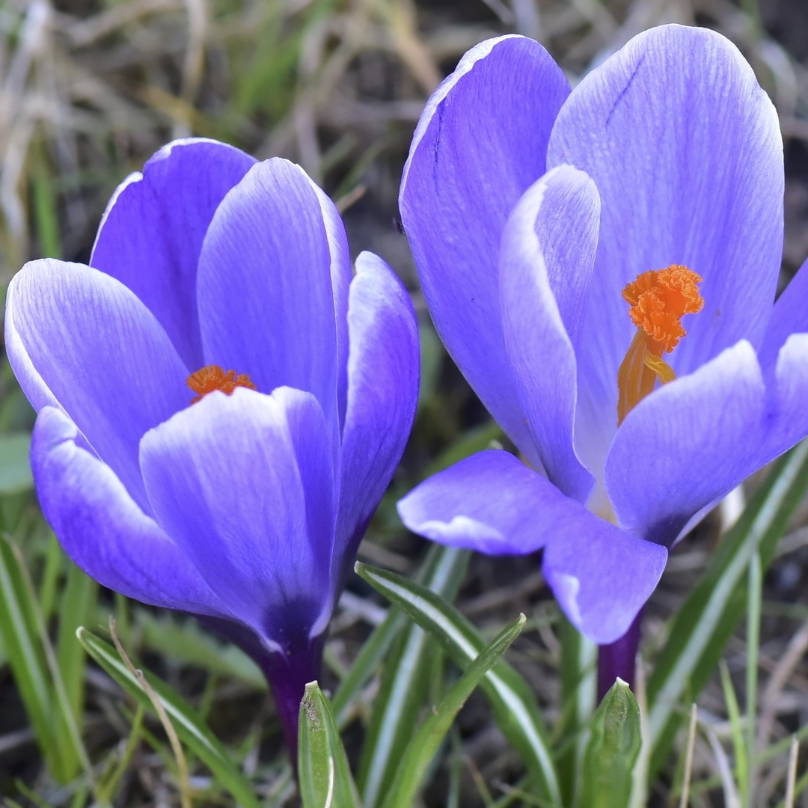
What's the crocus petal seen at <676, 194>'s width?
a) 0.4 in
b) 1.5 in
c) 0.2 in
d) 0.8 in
d
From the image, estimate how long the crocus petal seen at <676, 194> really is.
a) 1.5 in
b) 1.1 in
a
